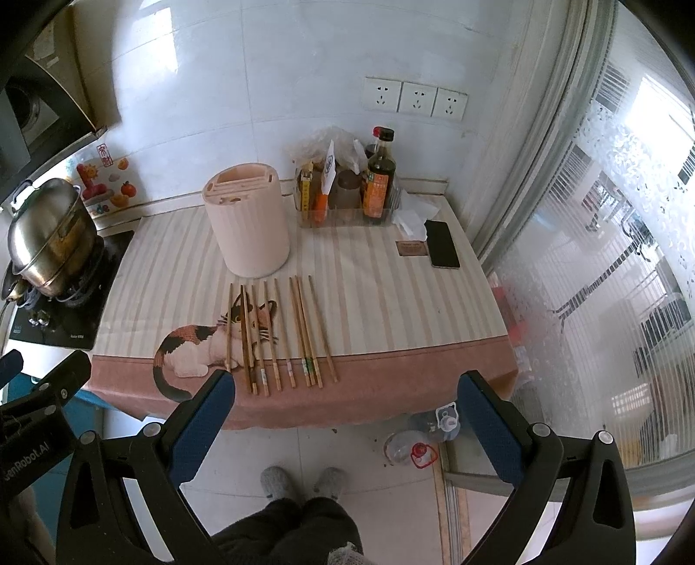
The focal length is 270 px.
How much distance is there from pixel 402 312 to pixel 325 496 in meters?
0.866

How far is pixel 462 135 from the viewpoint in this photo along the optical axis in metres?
0.596

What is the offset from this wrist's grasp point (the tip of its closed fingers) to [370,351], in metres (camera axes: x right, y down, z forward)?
(0.048, 0.072, 0.356)

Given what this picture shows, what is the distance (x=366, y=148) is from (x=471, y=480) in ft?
3.718

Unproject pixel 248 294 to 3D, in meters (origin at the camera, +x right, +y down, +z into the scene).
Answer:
(-0.200, 0.002, 0.538)

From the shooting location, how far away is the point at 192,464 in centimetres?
6.9

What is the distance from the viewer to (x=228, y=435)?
102.5 centimetres

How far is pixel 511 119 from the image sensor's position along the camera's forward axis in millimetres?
443

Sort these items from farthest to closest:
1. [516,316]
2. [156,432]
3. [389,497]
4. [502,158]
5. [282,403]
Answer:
[389,497] → [516,316] → [502,158] → [282,403] → [156,432]

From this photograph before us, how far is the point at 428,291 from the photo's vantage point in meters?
0.564

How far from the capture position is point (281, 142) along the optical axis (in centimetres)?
58.8

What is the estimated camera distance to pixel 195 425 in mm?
77

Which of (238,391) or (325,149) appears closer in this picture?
(238,391)

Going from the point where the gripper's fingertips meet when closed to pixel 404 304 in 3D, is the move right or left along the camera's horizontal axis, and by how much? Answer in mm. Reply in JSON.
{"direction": "right", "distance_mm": 124}

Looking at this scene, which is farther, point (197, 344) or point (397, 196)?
point (397, 196)

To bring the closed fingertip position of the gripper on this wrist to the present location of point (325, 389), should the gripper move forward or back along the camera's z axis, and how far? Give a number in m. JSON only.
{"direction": "forward", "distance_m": 0.315}

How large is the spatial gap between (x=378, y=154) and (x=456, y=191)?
0.340 metres

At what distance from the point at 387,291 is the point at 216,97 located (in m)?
0.606

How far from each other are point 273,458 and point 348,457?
33.3 cm

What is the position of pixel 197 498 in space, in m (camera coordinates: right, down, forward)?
(-0.678, 0.952, 0.818)

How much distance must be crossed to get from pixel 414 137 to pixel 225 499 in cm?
153.8

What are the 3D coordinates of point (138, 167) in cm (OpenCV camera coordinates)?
(-59.2, -36.0, 53.8)

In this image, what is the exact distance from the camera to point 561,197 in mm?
440

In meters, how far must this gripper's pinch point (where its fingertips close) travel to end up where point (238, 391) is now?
0.380

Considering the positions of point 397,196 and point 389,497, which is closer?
point 397,196

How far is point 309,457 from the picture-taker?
1.004 metres

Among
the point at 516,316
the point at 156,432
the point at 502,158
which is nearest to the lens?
the point at 156,432
